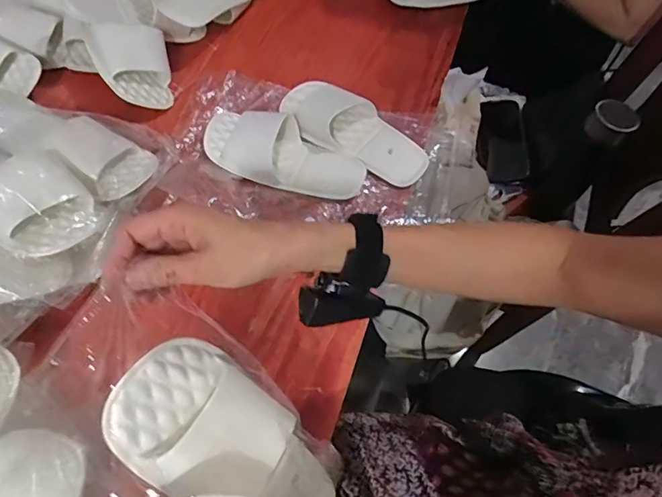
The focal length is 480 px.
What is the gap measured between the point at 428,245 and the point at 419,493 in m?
0.296

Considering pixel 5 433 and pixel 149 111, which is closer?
pixel 5 433

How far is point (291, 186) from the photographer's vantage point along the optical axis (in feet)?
2.223

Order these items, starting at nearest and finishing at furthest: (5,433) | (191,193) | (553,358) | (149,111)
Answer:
(5,433), (191,193), (149,111), (553,358)

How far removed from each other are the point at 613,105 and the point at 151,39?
0.675 metres

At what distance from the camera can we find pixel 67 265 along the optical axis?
1.646 ft

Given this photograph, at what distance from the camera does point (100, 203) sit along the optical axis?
0.564 metres

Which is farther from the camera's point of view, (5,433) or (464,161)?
(464,161)

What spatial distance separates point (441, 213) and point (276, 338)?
11.03 inches

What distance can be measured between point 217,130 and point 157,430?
0.455 meters

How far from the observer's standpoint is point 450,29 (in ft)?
2.874

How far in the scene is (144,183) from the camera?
0.574m

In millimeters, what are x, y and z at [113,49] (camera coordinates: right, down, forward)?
(-315, -289, 694)

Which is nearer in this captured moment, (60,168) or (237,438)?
(237,438)

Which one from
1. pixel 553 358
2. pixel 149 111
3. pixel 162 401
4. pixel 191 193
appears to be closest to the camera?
pixel 162 401

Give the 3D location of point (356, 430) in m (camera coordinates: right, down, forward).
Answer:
(0.029, 0.213, 0.560)

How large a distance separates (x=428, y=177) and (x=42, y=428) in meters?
0.555

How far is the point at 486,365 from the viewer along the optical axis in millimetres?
1190

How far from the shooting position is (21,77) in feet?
2.343

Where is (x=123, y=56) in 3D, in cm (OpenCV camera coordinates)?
(-30.5, -28.3, 70.5)

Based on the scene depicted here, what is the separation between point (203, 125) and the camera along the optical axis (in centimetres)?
70.5

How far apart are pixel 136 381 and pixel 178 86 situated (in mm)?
540

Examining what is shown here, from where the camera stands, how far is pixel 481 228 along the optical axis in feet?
1.234
